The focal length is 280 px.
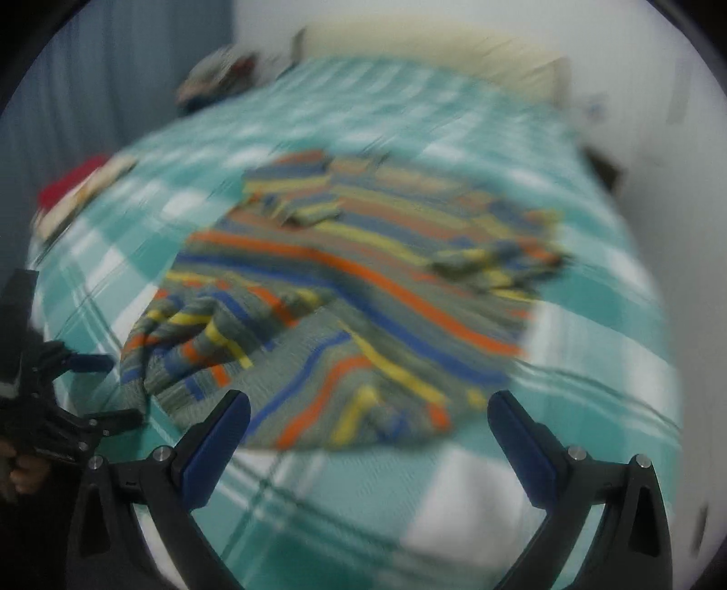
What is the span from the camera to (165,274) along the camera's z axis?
25.6cm

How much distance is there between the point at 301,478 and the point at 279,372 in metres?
0.08

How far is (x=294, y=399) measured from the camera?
0.18m

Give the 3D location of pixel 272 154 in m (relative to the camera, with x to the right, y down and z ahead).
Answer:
(-0.179, -0.308, 0.449)

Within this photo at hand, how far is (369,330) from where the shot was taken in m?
0.21

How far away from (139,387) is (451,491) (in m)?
0.24

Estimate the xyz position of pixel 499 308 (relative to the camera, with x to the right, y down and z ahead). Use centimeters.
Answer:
(11.3, -0.7, 22.4)

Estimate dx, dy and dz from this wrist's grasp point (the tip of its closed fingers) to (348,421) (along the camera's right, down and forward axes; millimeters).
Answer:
(-13, 30, 41)

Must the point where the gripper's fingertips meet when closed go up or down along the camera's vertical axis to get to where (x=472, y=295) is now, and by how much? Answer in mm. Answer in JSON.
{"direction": "up", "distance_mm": 55}

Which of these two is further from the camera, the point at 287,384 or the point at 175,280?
the point at 175,280

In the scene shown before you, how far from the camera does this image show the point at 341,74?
104.7 cm

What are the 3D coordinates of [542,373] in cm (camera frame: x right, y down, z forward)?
(13.9, 4.5, 18.9)

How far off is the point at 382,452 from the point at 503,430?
0.09 m

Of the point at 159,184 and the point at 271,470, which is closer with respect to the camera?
the point at 271,470

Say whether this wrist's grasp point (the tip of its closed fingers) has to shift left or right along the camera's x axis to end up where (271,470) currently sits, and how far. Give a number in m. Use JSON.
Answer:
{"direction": "left", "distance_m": 0.061}

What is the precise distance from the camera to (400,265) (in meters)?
0.26

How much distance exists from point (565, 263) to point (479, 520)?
0.918 ft

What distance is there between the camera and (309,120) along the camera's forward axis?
624mm

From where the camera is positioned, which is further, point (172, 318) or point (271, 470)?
point (172, 318)

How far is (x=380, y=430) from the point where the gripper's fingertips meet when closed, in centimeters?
5.3

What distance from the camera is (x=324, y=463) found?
6.09 inches

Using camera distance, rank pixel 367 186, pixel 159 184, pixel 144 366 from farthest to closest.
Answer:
pixel 159 184 > pixel 367 186 > pixel 144 366

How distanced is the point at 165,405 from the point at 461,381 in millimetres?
217

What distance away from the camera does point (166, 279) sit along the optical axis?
0.792ft

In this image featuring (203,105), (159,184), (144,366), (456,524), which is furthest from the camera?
(203,105)

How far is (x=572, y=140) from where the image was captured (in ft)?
2.52

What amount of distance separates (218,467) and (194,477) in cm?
1.5
